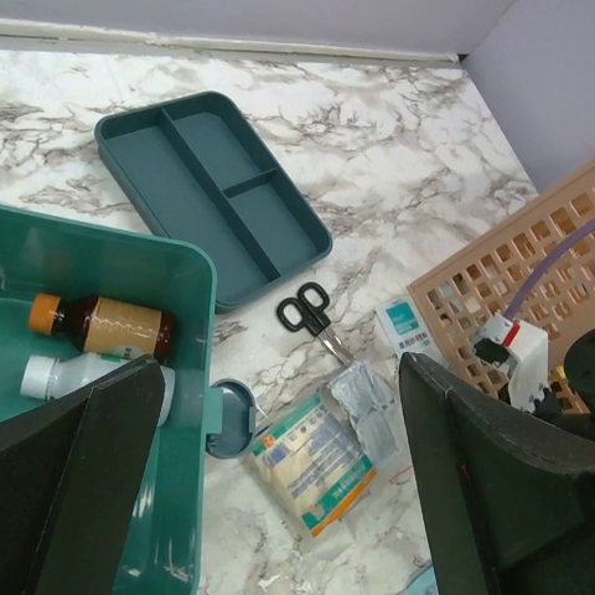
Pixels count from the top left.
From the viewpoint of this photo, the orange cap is 0.343 metres away.
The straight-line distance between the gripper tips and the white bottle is 0.245 metres.
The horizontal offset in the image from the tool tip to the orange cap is 0.176 metres to the left.
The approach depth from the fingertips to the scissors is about 0.216 metres.
